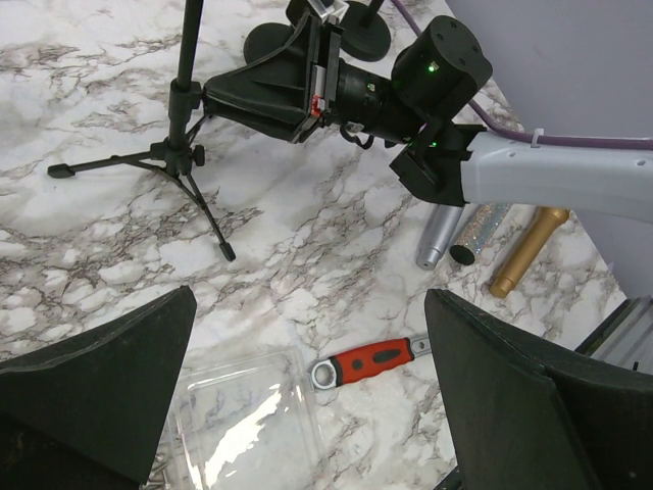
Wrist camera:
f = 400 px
With the tripod stand seen at (176, 150) as the fixed target, is the red-handled wrench seen at (350, 366) moved down or up in the image?
Answer: Up.
Quick one: in the image, is the red-handled wrench seen at (350, 366) right of the tripod stand seen at (176, 150) or left of it?
Answer: Right.
Does a 50 cm forward stroke of the gripper leave the fingertips short of the tripod stand seen at (176, 150)? Answer yes or no.
Answer: No.
